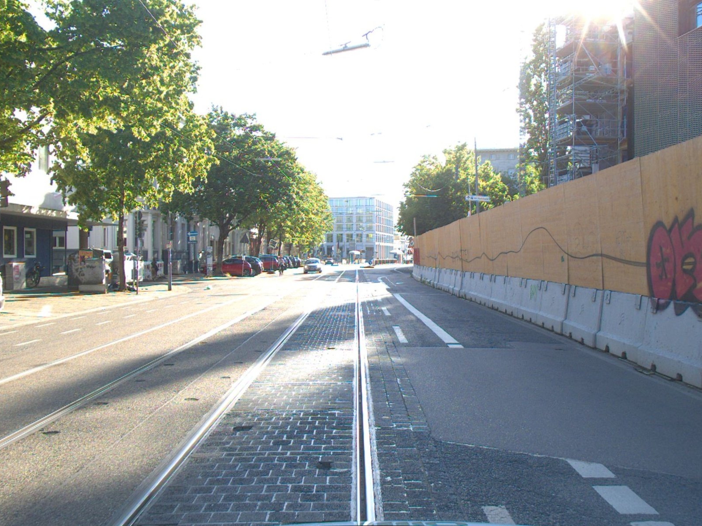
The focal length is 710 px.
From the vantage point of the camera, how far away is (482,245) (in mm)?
24459

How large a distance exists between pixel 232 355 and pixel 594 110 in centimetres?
3996

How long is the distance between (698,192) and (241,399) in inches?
243

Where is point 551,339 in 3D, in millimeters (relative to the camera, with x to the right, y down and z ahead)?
(3873, 1415, 13568)

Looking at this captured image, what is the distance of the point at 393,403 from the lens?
7.52 m

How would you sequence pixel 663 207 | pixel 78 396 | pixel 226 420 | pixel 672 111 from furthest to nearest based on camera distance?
pixel 672 111 → pixel 663 207 → pixel 78 396 → pixel 226 420

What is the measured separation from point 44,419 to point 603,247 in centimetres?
951

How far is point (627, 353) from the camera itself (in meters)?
11.2

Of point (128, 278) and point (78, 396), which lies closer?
point (78, 396)

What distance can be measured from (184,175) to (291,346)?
20.3 m

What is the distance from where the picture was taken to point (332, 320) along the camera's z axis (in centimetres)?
1734

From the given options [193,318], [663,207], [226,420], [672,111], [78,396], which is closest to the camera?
[226,420]

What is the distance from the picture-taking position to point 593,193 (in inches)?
506

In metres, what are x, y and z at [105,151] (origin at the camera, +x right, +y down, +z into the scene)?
(-9.63, -4.17, 28.13)

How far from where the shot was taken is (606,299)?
12498 mm

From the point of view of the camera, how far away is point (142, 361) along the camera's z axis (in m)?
10.6

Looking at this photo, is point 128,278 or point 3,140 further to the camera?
point 128,278

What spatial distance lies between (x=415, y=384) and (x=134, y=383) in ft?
11.3

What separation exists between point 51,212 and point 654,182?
27583mm

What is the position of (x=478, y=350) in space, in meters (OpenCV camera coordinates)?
(2.13, 1.40, 11.77)

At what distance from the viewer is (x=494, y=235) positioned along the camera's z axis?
22323 millimetres

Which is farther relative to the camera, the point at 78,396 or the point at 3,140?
the point at 3,140

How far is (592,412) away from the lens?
732 cm
